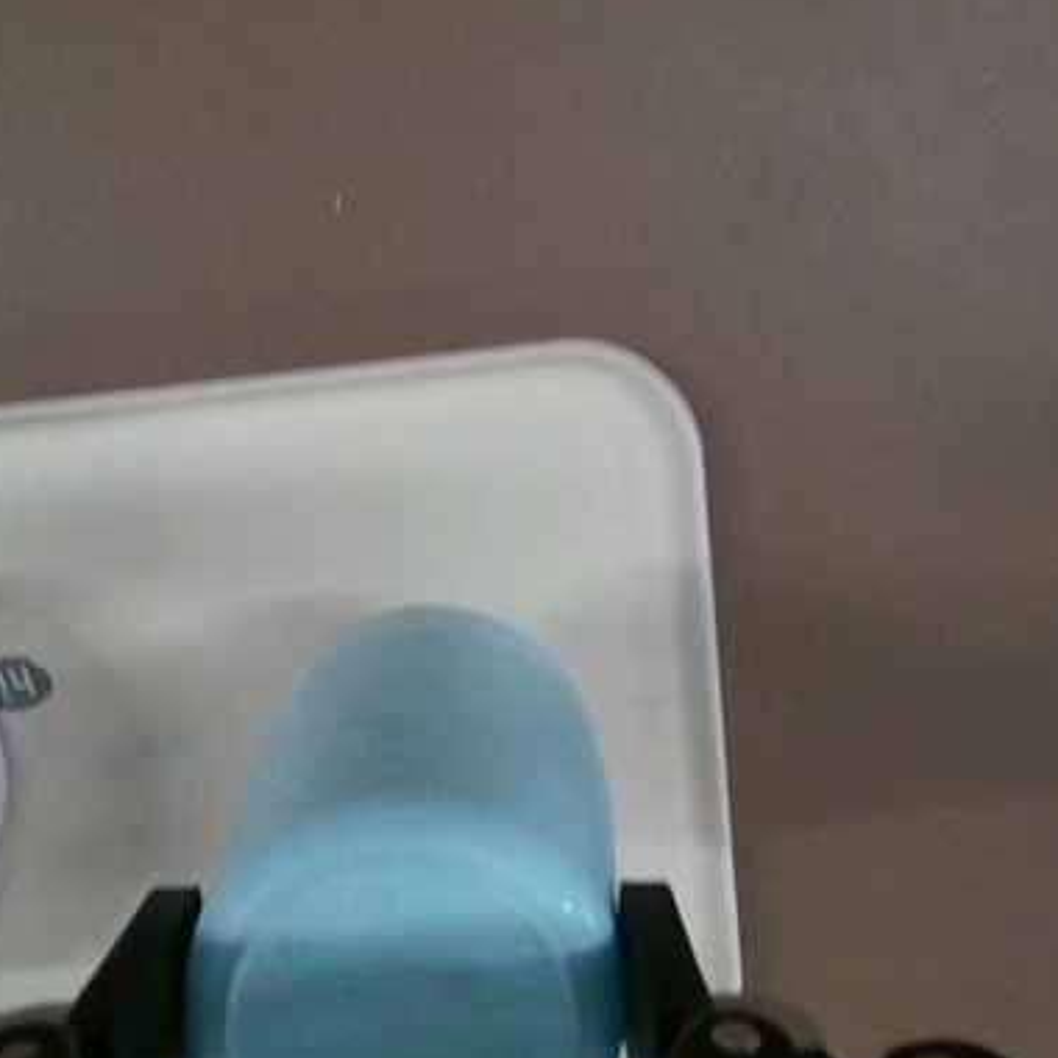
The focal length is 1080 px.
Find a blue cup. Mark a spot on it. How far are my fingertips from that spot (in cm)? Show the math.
Where the fingertips would meet: at (411, 932), depth ~ 16.4 cm
Blue cup: at (405, 920), depth ~ 13.3 cm
Ahead = object depth - fingertip depth = 13.3 - 16.4 = -3.1 cm
Right of the fingertips ~ 0.1 cm
Down from the fingertips ~ -1.3 cm
Total distance = sqrt(ahead**2 + right**2 + down**2) = sqrt((-3.1)**2 + 0.1**2 + (-1.3)**2) = 3.4 cm
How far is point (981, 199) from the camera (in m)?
0.281
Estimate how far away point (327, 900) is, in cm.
13.3
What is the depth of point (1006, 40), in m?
0.273
